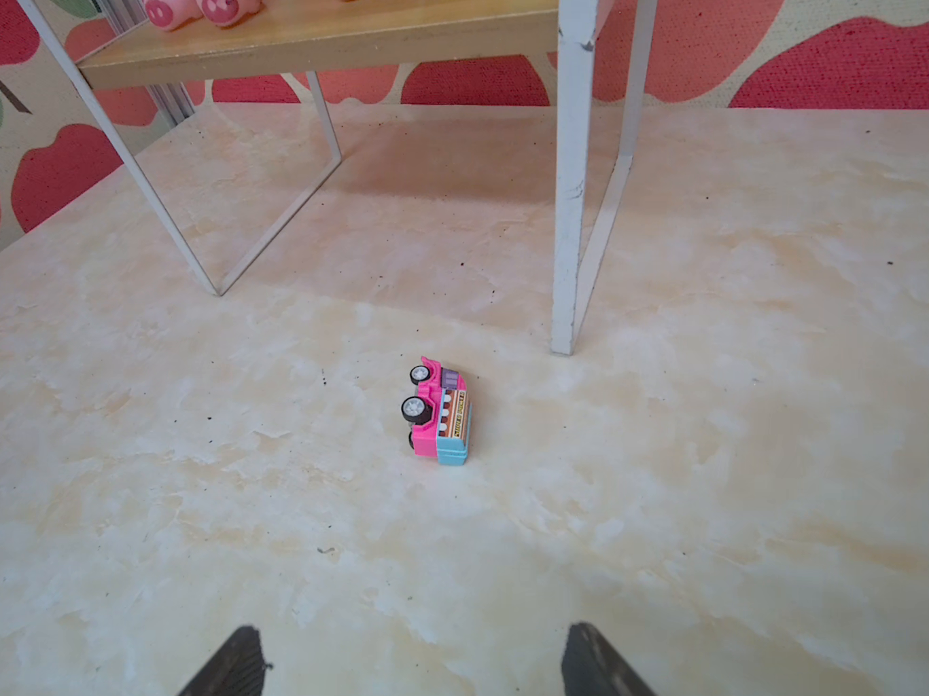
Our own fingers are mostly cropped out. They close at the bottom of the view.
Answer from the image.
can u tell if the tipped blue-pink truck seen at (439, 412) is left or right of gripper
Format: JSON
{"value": "right"}
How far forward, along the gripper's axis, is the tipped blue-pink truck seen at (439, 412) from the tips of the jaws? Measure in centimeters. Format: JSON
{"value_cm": 14.2}
